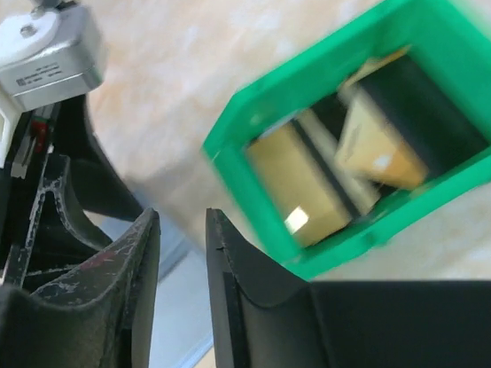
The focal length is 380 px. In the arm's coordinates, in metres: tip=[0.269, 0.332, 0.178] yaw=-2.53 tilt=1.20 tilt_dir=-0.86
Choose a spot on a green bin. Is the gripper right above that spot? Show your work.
Green bin: pixel (416, 19)
Spot straight below the gripper: (236, 252)
Error right in the image ≈ 0.138 m
Error up in the image ≈ 0.150 m
Image right, in the arm's axes = (cos(yaw), sin(yaw)) = (cos(-2.53), sin(-2.53)) = (-0.819, -0.574)
Image up, in the arm's axes = (-sin(yaw), cos(yaw)) = (0.574, -0.819)
Move = error right * image right + error up * image up = 0.138 * (-0.819, -0.574) + 0.150 * (0.574, -0.819) = (-0.027, -0.202) m
Goal = tip + move = (0.269, 0.332) + (-0.027, -0.202) = (0.242, 0.130) m
Length of the move = sqrt((-0.027)^2 + (-0.202)^2) = 0.204 m
Lined up (within 0.02 m)? 0.204 >= 0.02, so no
